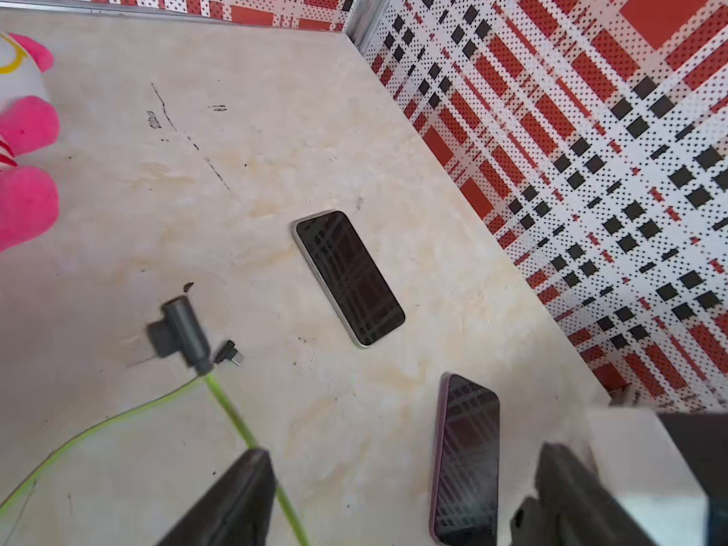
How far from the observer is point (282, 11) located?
63.7 centimetres

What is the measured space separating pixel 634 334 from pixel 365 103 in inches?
20.66

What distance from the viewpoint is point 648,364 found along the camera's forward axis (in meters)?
0.566

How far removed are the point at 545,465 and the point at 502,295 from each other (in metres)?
0.488

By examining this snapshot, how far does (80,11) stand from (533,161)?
1.986 ft

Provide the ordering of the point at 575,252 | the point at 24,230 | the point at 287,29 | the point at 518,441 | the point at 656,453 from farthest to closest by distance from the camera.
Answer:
the point at 287,29 → the point at 575,252 → the point at 518,441 → the point at 24,230 → the point at 656,453

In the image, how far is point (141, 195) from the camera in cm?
39.2

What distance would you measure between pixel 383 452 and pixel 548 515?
0.303 metres

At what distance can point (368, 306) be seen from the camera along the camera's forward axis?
0.439m

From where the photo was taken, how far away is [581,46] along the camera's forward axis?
493 mm

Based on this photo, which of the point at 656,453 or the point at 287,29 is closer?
the point at 656,453

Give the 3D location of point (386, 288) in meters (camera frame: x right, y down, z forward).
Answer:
(0.028, 0.015, 0.459)

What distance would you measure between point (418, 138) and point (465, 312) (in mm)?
294

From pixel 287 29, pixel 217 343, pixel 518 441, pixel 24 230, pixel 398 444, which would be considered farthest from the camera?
pixel 287 29

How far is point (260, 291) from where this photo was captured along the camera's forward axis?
399mm

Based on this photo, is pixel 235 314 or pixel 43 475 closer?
pixel 43 475

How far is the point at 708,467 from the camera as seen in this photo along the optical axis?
0.298 feet

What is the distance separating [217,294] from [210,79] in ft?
0.901

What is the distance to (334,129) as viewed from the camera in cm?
56.2

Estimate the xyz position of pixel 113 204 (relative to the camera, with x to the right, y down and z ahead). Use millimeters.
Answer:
(-218, -58, 377)

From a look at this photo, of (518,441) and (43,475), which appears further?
(518,441)

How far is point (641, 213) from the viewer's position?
50.8cm

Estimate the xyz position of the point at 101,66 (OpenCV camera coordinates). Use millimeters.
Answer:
(-273, -205, 439)
